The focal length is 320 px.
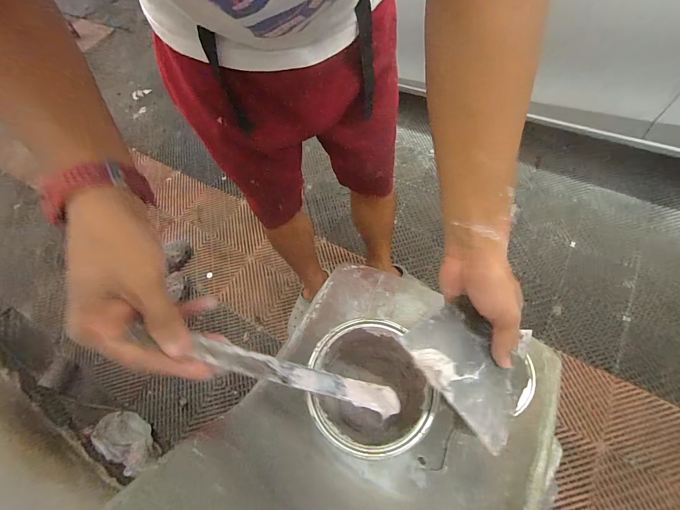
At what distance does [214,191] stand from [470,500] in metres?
1.357

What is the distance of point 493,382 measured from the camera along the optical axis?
34.3 centimetres

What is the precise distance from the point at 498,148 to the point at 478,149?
0.018 m

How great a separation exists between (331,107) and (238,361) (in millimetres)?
449

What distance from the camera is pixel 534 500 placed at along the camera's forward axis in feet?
1.457

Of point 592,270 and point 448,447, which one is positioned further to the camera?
point 592,270

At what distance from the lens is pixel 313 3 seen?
1.023 feet

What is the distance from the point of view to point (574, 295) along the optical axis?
1073 millimetres

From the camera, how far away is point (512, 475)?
1.546 ft

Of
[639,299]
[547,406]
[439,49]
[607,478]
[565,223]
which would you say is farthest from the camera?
[565,223]

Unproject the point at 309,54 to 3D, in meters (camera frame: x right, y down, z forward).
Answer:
(-0.044, -0.294, 0.466)

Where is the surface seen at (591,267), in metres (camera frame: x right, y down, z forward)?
(0.877, 0.044, 1.107)

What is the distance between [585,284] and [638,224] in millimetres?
327

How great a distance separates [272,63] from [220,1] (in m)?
0.190

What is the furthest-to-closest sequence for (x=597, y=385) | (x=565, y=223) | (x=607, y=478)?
(x=565, y=223), (x=597, y=385), (x=607, y=478)

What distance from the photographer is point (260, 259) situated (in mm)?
1221

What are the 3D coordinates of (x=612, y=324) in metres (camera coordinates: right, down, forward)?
(0.874, 0.225, 1.022)

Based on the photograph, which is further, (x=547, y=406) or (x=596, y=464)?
(x=596, y=464)

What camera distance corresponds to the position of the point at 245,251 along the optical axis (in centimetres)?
123.8

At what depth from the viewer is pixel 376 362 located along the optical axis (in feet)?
1.922

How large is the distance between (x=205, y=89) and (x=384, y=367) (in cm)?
55.6

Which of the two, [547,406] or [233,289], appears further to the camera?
[233,289]

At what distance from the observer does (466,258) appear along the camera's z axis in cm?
33.4
